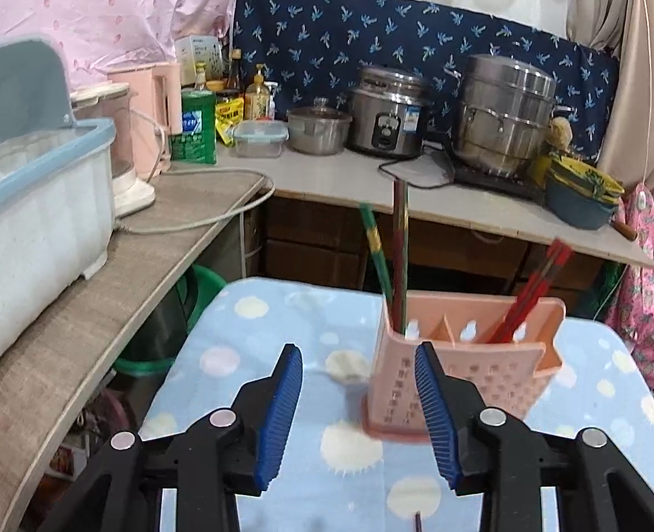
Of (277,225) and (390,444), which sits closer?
(390,444)

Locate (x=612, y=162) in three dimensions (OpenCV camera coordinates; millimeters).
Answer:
(1015, -372, 899)

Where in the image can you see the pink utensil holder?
(461, 372)

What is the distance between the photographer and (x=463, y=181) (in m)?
0.88

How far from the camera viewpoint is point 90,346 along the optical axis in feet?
0.99

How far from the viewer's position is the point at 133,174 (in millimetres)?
566

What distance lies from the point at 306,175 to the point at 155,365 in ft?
1.75

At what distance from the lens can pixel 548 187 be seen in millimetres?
812

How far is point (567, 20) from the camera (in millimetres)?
865

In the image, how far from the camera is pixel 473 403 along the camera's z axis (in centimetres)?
8.0

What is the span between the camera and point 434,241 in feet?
2.75

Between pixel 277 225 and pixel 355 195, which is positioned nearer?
pixel 355 195

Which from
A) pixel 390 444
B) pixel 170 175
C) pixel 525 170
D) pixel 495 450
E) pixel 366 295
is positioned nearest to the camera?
pixel 495 450

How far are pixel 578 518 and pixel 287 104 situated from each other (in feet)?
4.58

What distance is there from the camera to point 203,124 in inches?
28.89

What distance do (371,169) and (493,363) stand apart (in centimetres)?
72.2

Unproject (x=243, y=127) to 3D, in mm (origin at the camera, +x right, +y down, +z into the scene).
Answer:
(-239, -381, 901)

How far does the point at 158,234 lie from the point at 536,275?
19.80 inches
